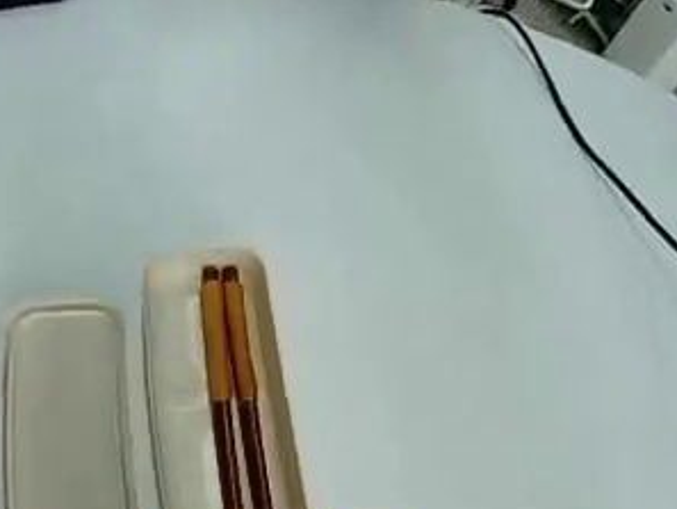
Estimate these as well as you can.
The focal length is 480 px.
range to the long beige cutlery case tray @ (176, 348): 19.4 centimetres
camera-to-surface at (600, 37) distance: 312.6 centimetres
the surface at (582, 44) depth (from camera): 295.2 centimetres
camera range to the surface at (580, 3): 198.9 centimetres
nearer of the surface at (208, 386) and the surface at (602, 291): the surface at (208, 386)
direct distance the surface at (582, 44)–the surface at (208, 386): 369.3 centimetres
the surface at (286, 297) camera range: 22.9 centimetres
the surface at (121, 156) depth from viewpoint: 24.4 centimetres
